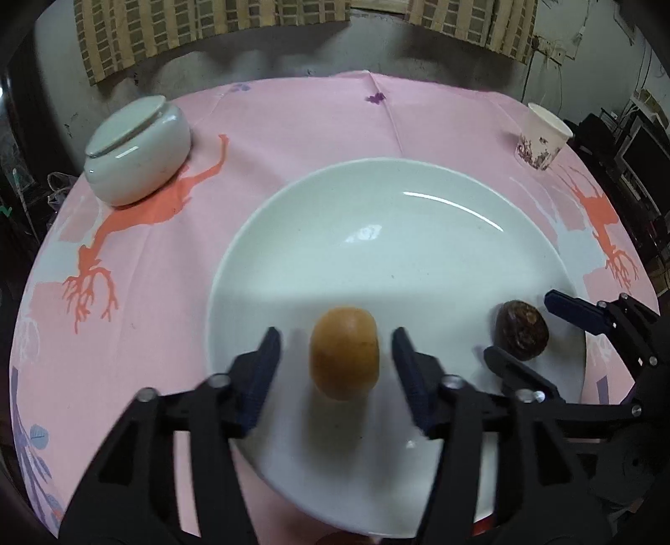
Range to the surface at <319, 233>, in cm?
The depth is 18.4 cm.
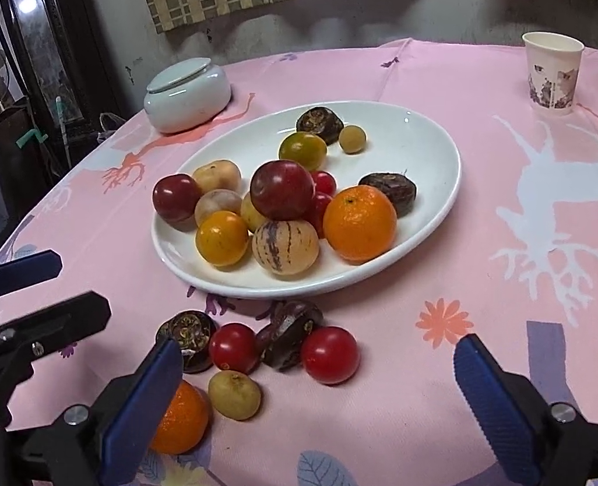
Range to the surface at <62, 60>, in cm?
The depth is 112.1 cm.
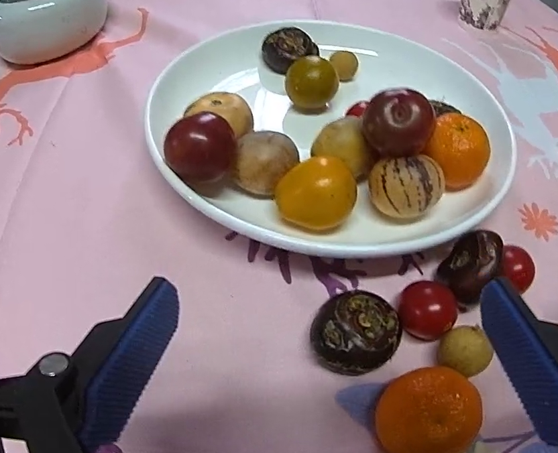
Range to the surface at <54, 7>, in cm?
The depth is 31.2 cm.
